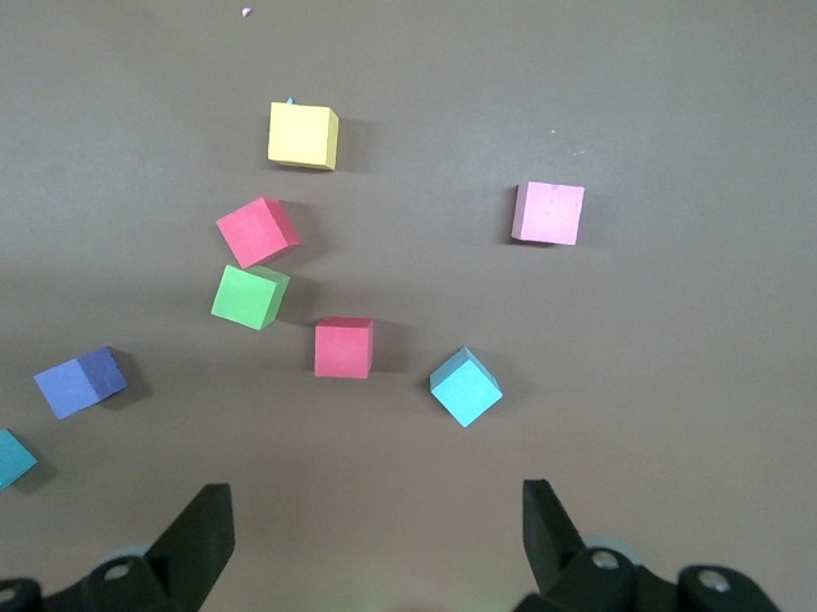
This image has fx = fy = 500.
**Suppose the picture is reflected across a vertical line. Would the light blue block at (464,385) then sit to the right or left of the green block at (250,293)?**
Left

**Suppose the wrist-camera picture is spun 180 degrees. Of the purple block at (549,209) or the light blue block at (464,385), which ends up closer to the image's top?**
The light blue block

**If the green block at (250,293) is the target, is a leftward correction in the camera view the wrong move?**
No

**If the image is turned a quarter turn clockwise, does the light blue block at (464,385) end up higher or lower than the red-pink block at (259,232)?**
Lower

**If you stood opposite the camera facing the lens, which side is the purple block at (549,209) on, left or right?**
Left

